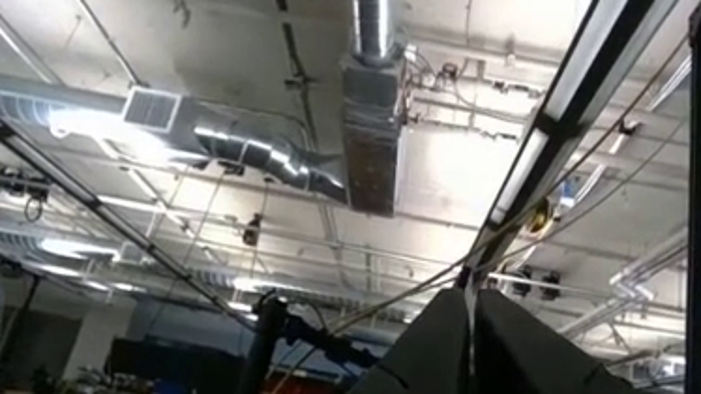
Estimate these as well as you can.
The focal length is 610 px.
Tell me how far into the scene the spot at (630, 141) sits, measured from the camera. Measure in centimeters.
314.6 centimeters

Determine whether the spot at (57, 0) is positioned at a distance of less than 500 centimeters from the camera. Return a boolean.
true

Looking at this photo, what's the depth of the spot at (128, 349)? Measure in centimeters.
545.8 centimeters

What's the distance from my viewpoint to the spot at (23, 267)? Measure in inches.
224.3 inches

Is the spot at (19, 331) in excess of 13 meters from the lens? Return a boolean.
false

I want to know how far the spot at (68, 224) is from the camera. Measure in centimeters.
587.3 centimeters

